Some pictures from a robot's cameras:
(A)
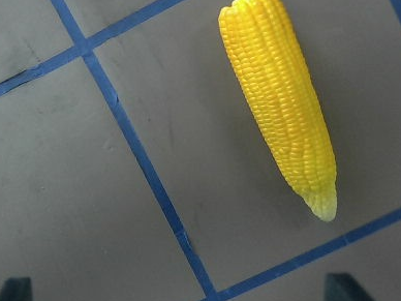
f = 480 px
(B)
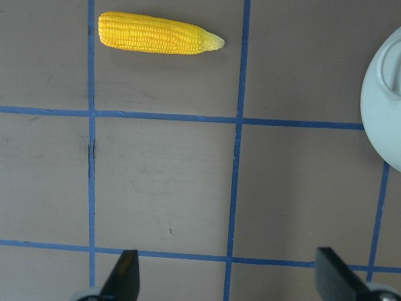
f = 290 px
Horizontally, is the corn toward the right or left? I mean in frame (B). left
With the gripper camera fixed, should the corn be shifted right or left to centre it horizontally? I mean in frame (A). left
